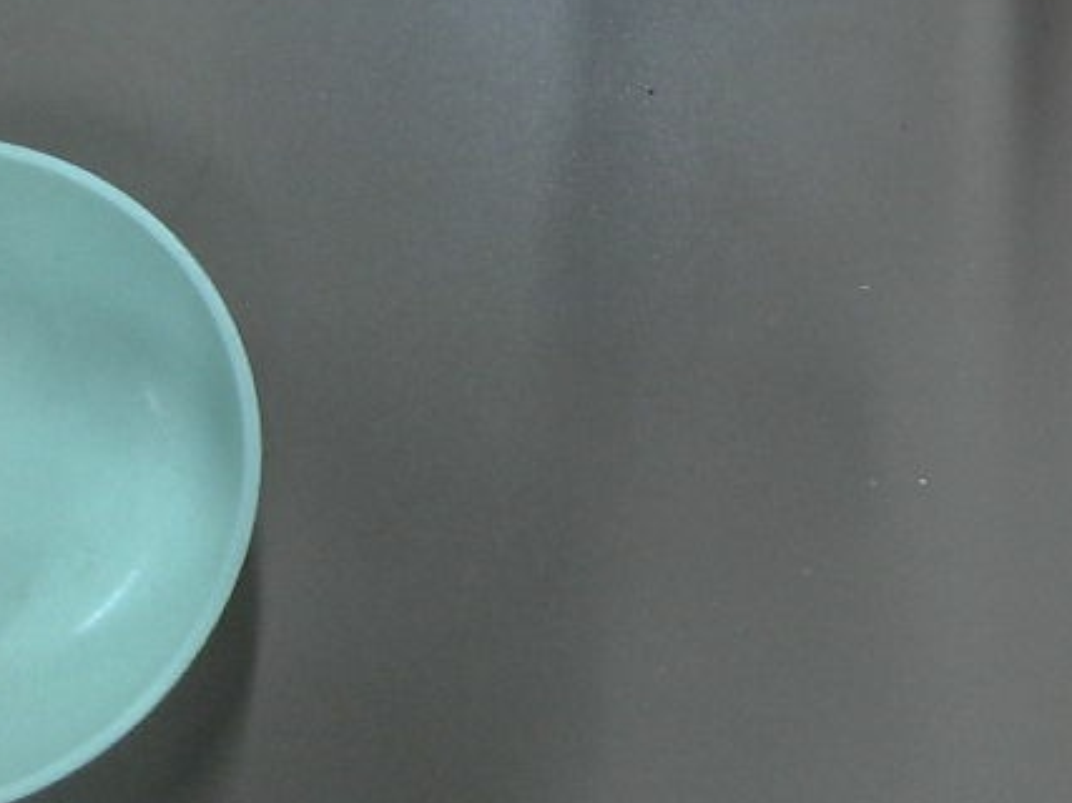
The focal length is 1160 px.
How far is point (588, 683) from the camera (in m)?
0.29
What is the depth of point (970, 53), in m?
0.32
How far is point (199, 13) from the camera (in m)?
0.30
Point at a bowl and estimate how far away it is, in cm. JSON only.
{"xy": [36, 422], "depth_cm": 28.0}
